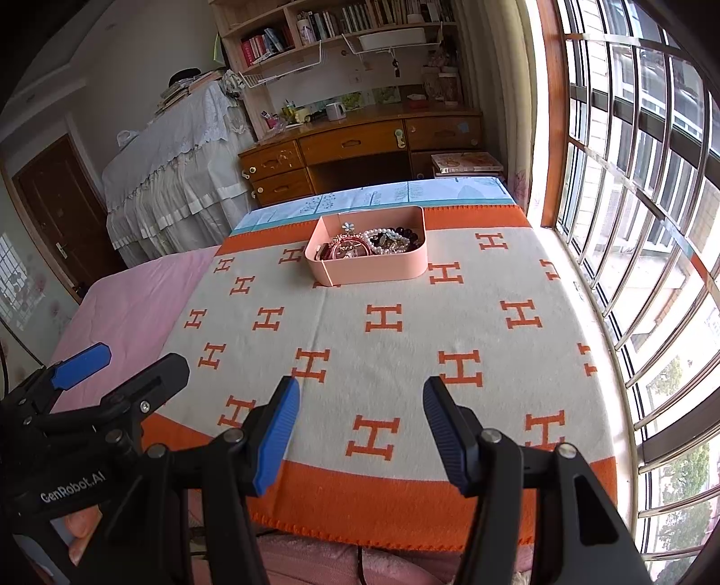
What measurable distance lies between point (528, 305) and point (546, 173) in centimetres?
62.9

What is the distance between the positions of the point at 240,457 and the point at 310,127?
1.450 m

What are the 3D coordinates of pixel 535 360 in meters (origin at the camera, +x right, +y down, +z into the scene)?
(0.191, 0.055, 0.255)

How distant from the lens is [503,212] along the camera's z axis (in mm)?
435

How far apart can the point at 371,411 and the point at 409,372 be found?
0.058 m

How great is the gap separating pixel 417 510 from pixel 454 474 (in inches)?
6.93

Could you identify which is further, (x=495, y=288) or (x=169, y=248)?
(x=169, y=248)

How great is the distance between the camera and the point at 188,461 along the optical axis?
0.065m

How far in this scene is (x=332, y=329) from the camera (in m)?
0.351

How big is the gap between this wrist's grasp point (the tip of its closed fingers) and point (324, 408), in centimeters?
17.3

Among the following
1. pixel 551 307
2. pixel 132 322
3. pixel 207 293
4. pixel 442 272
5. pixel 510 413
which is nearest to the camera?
pixel 510 413

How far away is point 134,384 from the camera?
0.280 feet

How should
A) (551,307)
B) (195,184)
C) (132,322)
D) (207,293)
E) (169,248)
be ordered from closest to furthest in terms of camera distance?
(551,307) < (207,293) < (132,322) < (195,184) < (169,248)

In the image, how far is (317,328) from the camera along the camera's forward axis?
0.358 meters

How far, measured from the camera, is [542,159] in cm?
57.8

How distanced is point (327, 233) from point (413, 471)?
0.401 m

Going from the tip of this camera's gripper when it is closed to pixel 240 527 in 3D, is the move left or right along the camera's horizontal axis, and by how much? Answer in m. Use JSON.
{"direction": "left", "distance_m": 0.029}

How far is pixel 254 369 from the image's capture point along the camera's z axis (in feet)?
1.109

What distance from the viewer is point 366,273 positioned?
14.93 inches

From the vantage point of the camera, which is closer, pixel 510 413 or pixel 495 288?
pixel 510 413

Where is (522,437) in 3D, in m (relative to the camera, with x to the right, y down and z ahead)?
(0.153, 0.121, 0.209)

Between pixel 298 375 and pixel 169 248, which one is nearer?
pixel 298 375

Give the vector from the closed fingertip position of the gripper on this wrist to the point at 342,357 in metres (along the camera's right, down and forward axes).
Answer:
(-0.023, 0.018, 0.191)

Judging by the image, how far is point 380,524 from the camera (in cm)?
19.1

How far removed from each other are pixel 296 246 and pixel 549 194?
934 millimetres

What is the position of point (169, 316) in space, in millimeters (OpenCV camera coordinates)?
(-581, 19, 691)

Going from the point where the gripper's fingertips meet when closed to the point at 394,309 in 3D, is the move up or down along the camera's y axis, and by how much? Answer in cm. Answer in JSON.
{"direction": "up", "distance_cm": 3.8}
